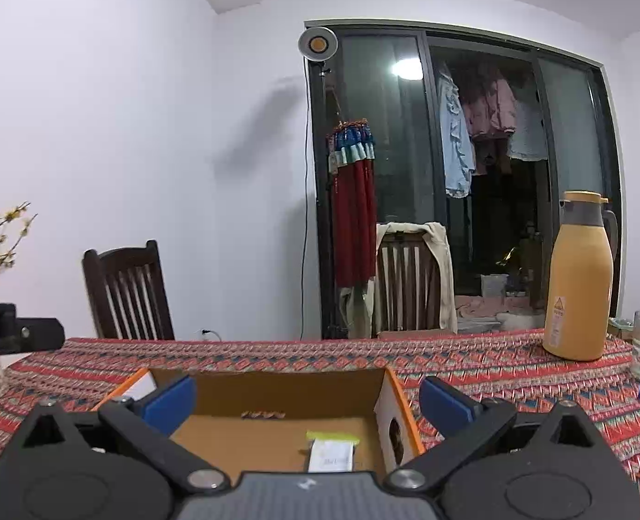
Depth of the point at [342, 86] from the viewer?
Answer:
2.01 m.
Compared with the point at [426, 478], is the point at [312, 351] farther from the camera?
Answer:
Yes.
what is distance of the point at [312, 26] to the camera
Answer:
1.87 m.
